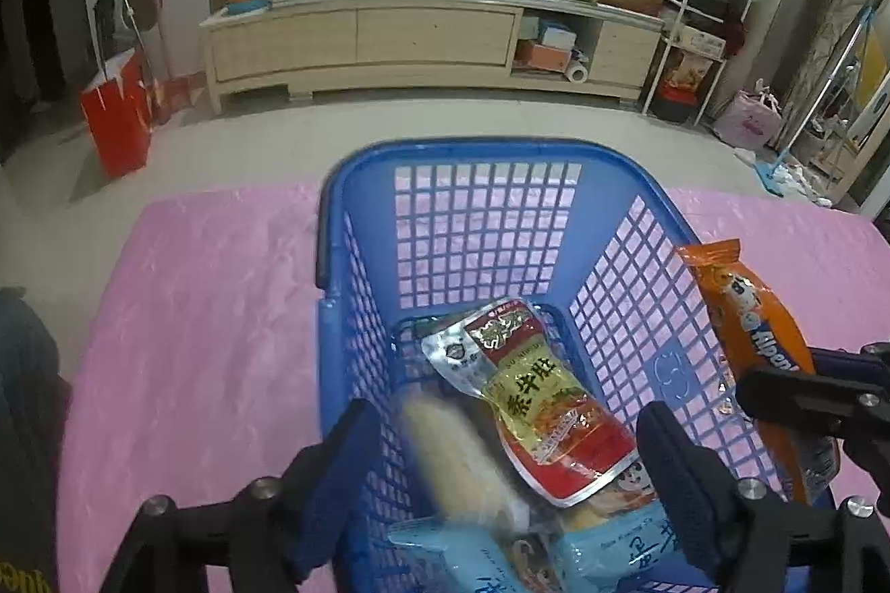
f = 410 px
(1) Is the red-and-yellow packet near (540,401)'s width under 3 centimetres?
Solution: no
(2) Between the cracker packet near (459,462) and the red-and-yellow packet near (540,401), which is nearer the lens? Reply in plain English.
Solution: Measured from the camera, the closer of the red-and-yellow packet near (540,401) and the cracker packet near (459,462) is the cracker packet.
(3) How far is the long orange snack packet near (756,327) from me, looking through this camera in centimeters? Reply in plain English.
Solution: From the viewpoint of this photo, the long orange snack packet near (756,327) is 11.5 centimetres away.
